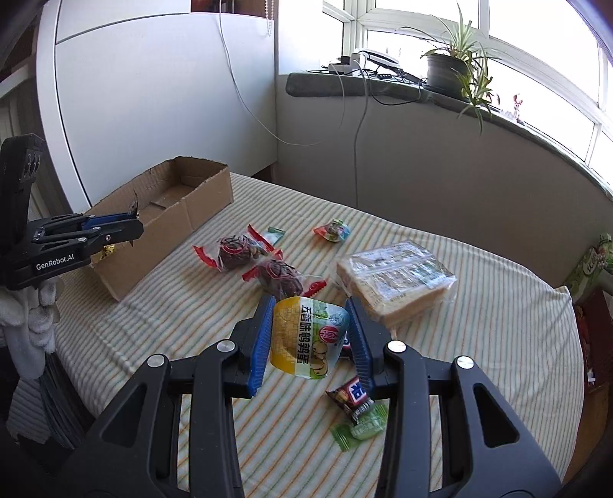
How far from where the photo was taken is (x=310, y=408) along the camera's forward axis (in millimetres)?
156

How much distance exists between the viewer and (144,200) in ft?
1.185

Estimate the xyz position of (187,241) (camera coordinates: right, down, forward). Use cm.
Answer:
(-16.9, -0.1, 30.4)

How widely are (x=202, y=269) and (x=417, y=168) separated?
1.891 ft

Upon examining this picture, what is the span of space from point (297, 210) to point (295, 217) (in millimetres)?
20

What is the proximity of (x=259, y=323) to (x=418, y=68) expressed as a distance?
1436 mm

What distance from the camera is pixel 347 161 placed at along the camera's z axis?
2.215 ft

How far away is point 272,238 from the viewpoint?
0.994 ft

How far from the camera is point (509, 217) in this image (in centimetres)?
48.8

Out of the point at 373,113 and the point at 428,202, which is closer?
the point at 373,113

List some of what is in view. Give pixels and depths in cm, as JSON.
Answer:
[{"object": "green candy", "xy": [362, 425], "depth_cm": 13.8}, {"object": "bread loaf", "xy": [398, 277], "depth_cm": 21.0}, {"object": "green sachet", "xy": [276, 233], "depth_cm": 31.2}, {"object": "yellow-green egg snack pouch", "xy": [308, 338], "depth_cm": 10.0}]

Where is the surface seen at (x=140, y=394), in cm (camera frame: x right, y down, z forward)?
(-5.3, 4.8, 4.8)

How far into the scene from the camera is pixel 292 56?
625mm

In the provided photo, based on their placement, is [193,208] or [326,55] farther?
[326,55]

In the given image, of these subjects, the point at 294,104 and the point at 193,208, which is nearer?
the point at 193,208

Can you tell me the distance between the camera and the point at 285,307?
4.36 inches

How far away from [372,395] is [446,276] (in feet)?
0.625

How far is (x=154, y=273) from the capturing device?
0.255 meters
